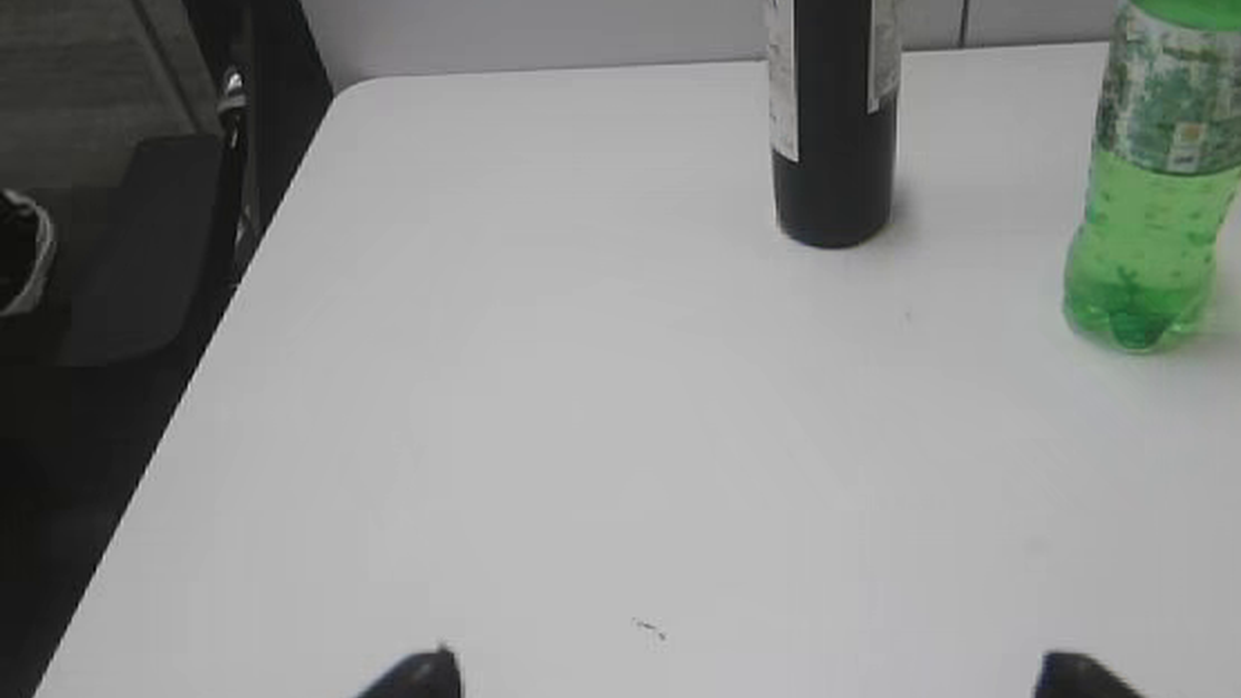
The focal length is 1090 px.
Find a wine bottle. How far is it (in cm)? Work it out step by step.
Pixel: (832, 86)
Edge pixels: (770, 93), (897, 93)
Size in pixels = 897 - 770 = 127 px
Physical size: about 5.5 cm
Distance = focal length * physical size / size in pixels = 1090 * 5.5 / 127 = 47.2 cm
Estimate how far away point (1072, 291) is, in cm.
46.5
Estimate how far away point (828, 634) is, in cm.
37.0
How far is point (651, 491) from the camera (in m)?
0.42
